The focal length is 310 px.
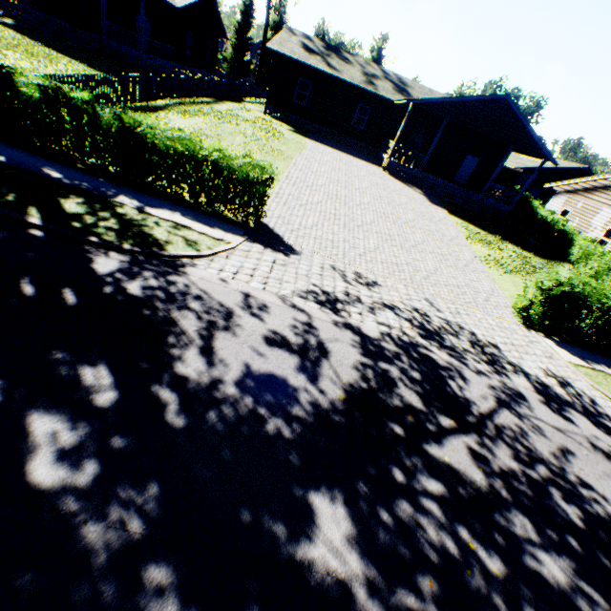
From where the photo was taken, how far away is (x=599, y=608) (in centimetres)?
382

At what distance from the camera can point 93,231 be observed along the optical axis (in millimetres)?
6504

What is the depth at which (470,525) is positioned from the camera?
13.6 ft

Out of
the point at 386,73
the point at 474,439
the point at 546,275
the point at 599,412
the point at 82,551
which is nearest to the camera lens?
the point at 82,551

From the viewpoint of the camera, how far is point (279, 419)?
4449 mm

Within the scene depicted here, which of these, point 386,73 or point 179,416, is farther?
point 386,73

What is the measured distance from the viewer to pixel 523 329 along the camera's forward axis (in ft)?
34.1

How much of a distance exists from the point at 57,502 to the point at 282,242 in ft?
25.8

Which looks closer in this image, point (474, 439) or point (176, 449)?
point (176, 449)

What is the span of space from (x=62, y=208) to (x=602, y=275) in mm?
25485

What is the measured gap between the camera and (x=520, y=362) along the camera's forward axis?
27.4 ft

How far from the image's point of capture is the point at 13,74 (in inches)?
334

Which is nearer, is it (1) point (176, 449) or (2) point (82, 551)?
(2) point (82, 551)

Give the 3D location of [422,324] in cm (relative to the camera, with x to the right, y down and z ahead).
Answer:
(312, 50, 815)

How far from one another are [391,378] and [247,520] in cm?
369

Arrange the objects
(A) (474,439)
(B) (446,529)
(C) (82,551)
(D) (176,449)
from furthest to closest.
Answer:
1. (A) (474,439)
2. (B) (446,529)
3. (D) (176,449)
4. (C) (82,551)

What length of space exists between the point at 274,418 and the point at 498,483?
3738 millimetres

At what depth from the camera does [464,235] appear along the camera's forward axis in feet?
55.6

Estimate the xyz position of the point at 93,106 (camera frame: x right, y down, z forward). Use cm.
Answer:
(-566, -530, 814)

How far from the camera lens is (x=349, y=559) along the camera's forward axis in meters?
3.35

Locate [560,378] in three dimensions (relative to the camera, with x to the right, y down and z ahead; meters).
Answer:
(6.98, 2.00, 8.35)

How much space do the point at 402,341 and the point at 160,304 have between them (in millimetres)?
5265

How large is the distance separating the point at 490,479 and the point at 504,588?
1.47 metres
